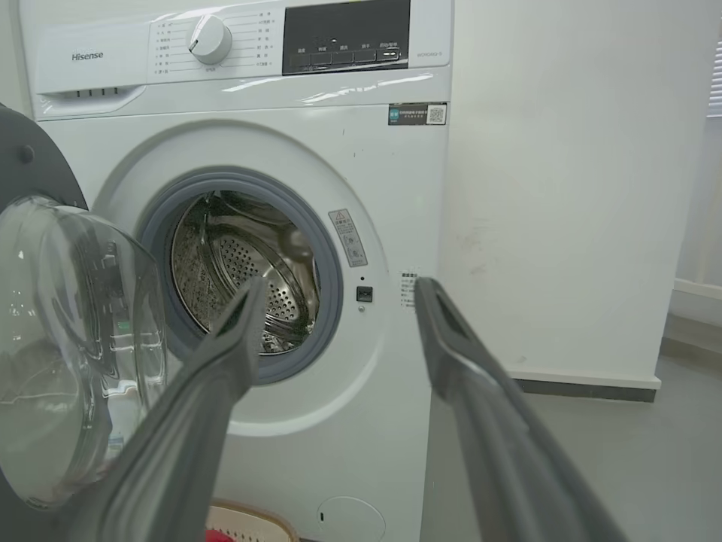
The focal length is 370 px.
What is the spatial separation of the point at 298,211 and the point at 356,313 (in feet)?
0.536

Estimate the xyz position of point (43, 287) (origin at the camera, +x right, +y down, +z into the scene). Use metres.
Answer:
(-0.273, 0.015, 0.294)

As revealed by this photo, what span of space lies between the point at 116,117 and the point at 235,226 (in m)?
0.422

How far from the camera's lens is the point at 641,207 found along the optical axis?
3.182 ft

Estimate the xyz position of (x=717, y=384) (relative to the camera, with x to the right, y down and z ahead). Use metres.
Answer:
(1.114, 0.355, 1.189)

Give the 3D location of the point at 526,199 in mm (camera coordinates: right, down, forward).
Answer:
(432, -191, 1002)

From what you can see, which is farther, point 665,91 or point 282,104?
point 665,91

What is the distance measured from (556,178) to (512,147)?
0.136 metres

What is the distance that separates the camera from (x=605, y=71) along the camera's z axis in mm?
899

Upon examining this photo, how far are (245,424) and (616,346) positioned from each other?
1020 mm

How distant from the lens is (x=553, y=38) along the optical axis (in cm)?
89.5

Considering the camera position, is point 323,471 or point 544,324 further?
point 544,324

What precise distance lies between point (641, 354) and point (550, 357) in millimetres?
239

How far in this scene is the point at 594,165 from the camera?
958 mm

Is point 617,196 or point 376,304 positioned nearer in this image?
point 376,304

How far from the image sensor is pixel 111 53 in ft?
1.545

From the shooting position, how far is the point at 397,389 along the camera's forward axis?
0.530 metres

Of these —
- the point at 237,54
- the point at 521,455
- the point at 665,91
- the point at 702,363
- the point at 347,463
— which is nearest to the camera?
the point at 521,455

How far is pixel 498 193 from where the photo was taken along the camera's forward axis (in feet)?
3.309

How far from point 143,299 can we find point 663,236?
1.182 meters

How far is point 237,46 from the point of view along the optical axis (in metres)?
0.455

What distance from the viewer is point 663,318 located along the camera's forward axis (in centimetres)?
103.0

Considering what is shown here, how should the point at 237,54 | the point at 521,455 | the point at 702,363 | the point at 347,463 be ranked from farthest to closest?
1. the point at 702,363
2. the point at 347,463
3. the point at 237,54
4. the point at 521,455
